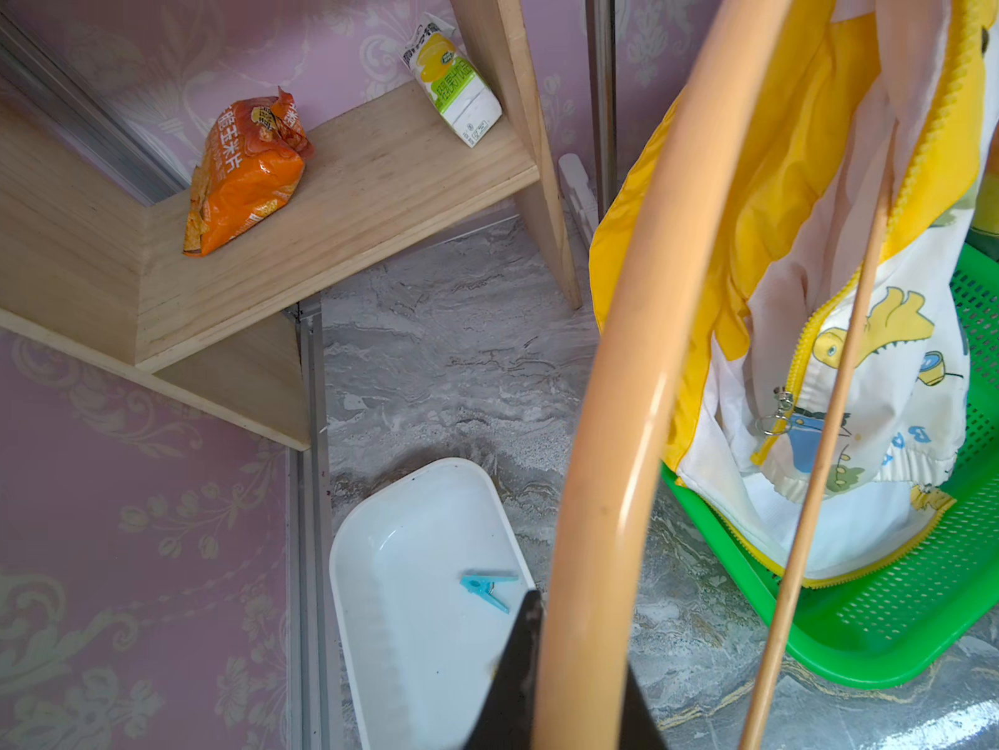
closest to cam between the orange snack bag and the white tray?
The orange snack bag
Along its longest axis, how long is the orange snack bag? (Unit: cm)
16.4 centimeters
